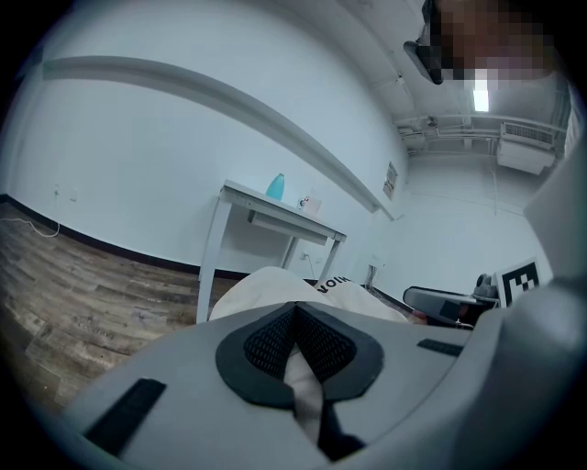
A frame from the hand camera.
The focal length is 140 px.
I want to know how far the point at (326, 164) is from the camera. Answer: About 138.0 centimetres.
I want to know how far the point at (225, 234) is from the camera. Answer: About 105.1 centimetres.
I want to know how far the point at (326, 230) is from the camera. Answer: About 79.9 centimetres.
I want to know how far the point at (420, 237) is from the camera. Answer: About 184.5 centimetres.
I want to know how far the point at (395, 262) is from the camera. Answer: About 208.1 centimetres.
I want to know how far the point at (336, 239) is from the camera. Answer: About 86.7 centimetres.
